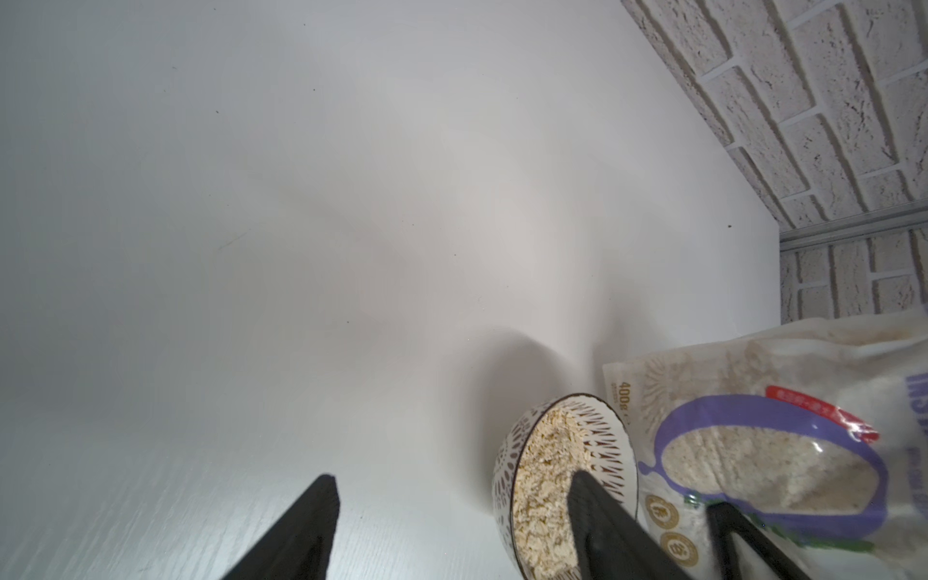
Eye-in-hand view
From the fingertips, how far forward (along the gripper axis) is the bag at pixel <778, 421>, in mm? Approx. 83 millimeters
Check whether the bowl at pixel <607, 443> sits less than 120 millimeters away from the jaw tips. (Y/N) N
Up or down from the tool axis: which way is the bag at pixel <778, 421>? Down
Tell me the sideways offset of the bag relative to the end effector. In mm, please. Right 198 millimeters
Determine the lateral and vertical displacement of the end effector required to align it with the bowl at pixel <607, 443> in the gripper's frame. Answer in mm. Right 104 millimeters / down 102 millimeters
